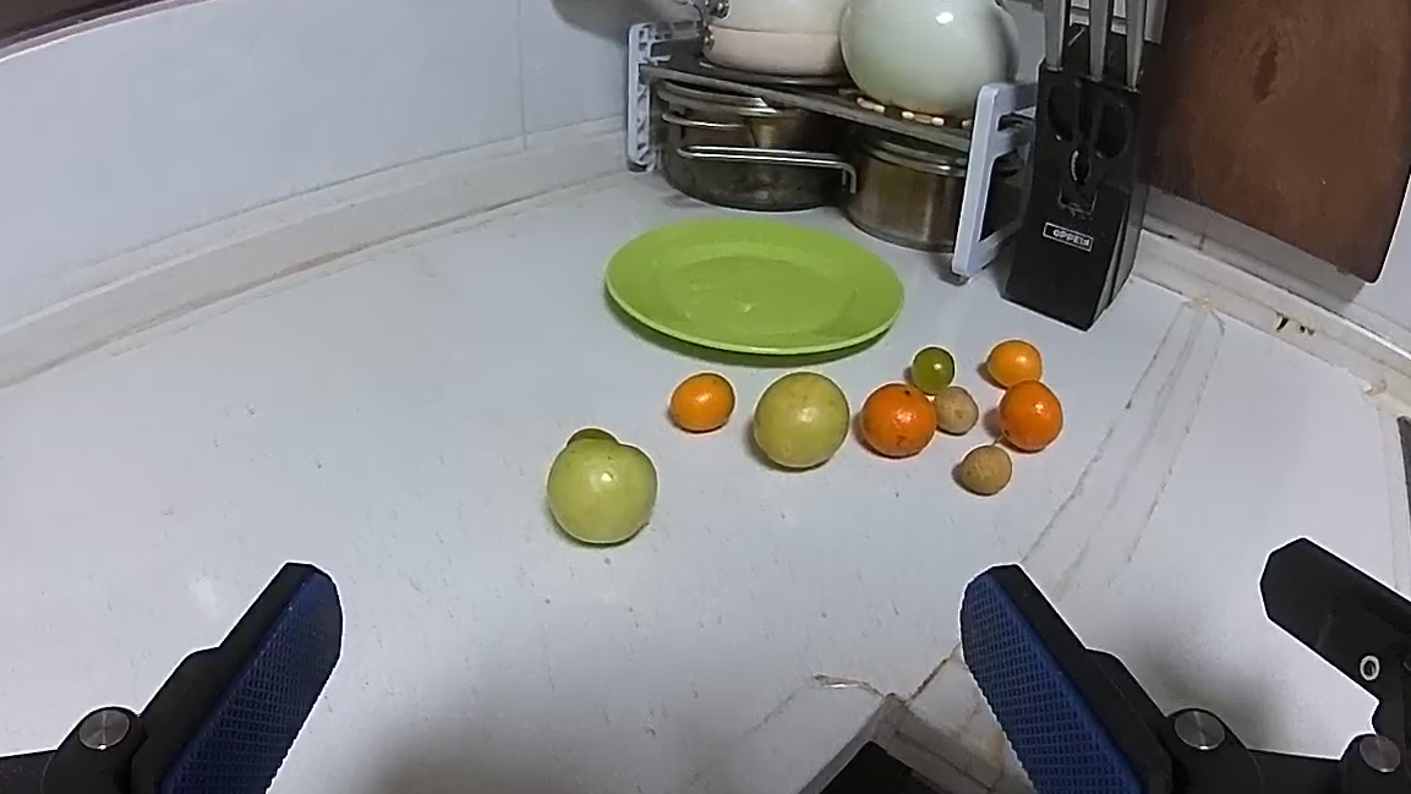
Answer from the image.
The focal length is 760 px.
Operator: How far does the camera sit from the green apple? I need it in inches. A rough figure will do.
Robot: 13 in
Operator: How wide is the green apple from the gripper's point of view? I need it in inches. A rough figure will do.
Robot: 2 in
